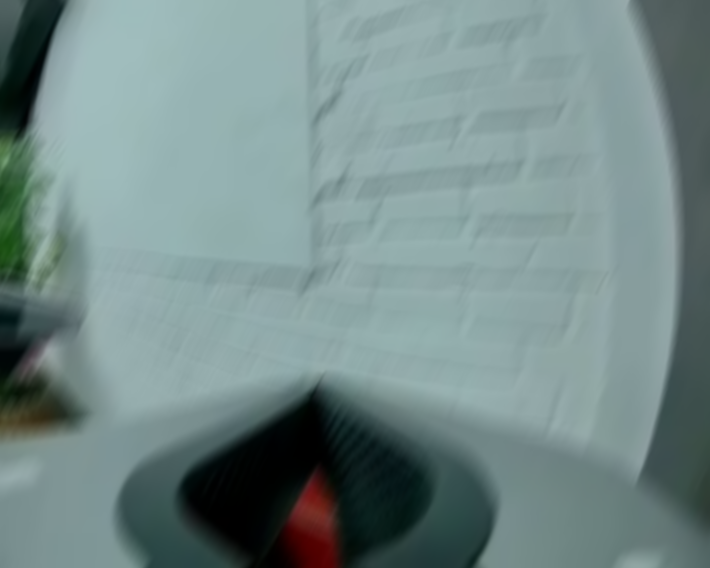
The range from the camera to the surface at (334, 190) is 43 cm.
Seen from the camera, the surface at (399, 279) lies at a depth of 41 cm.
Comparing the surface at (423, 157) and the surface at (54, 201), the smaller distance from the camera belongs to the surface at (423, 157).
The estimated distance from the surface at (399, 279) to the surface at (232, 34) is 59 cm.
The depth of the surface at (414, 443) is 8 cm.
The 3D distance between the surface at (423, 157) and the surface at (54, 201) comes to 193 cm.
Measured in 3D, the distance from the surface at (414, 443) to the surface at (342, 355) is 39 cm.
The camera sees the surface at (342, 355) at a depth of 47 cm.
